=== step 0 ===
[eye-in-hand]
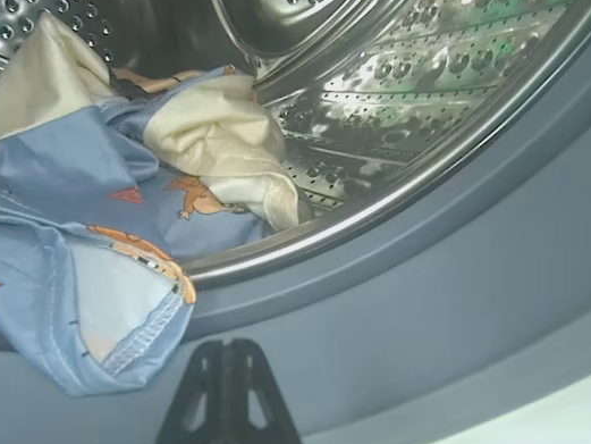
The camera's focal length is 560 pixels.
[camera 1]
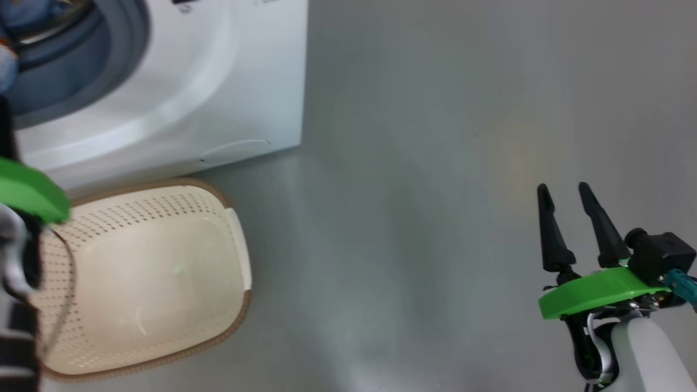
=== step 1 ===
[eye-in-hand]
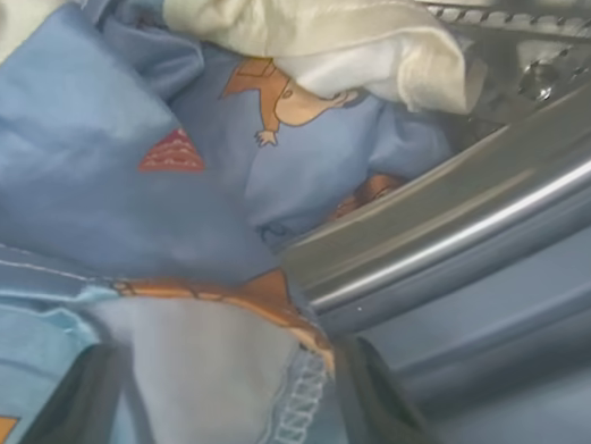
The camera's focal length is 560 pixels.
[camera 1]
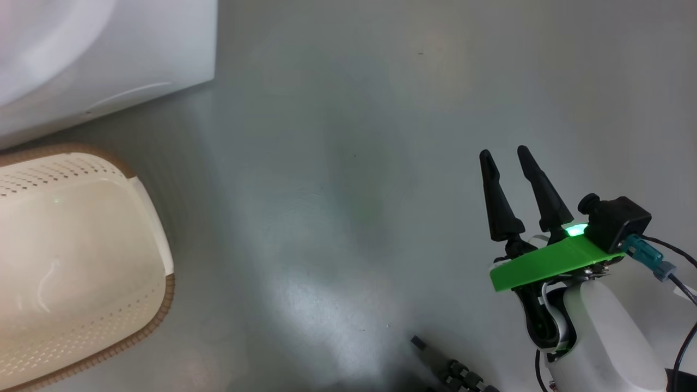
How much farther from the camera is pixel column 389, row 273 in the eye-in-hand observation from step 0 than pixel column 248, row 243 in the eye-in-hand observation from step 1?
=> 0.051 meters.
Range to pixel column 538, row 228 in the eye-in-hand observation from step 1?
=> 0.110 meters.
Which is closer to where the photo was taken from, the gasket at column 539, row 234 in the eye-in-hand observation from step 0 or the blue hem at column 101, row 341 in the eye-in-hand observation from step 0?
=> The gasket.
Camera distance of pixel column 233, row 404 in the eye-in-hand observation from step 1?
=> 0.105 meters.
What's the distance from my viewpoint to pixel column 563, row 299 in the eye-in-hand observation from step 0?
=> 0.140 meters.
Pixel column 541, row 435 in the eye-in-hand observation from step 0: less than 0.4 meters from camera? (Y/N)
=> Y.
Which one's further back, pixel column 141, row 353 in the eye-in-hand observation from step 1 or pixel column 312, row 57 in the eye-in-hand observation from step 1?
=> Pixel column 312, row 57 in the eye-in-hand observation from step 1.
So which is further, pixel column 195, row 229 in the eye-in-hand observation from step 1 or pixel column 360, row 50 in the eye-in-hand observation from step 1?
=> Pixel column 360, row 50 in the eye-in-hand observation from step 1.
